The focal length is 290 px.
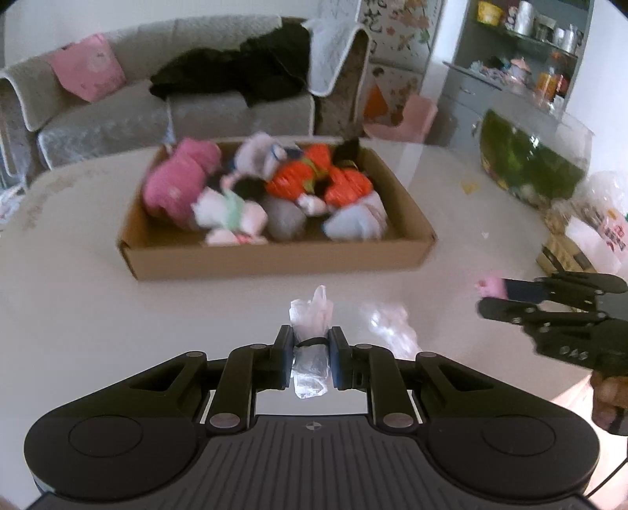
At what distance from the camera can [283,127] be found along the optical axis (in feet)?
3.647

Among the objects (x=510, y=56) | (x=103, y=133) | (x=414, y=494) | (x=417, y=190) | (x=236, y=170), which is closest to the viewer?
(x=414, y=494)

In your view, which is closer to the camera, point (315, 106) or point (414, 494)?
point (414, 494)

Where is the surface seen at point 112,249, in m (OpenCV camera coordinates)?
(-0.240, -0.024, 0.293)

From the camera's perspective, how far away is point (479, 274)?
0.356 meters

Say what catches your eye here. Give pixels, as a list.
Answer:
- glass fish bowl (533, 165)

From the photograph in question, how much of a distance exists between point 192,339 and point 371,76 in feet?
4.996

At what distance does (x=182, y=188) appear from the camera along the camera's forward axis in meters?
0.280

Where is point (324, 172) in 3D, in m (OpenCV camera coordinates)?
(0.013, -0.114, 0.334)

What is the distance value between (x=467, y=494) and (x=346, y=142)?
406 mm

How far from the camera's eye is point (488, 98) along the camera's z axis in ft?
3.322

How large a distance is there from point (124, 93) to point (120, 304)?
1273 mm

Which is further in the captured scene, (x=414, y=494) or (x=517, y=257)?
(x=517, y=257)

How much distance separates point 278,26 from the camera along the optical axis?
3.953 feet

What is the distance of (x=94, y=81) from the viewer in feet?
2.827

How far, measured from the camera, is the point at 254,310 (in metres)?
0.271

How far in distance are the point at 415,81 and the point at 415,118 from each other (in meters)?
0.284

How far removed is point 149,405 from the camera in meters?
0.061
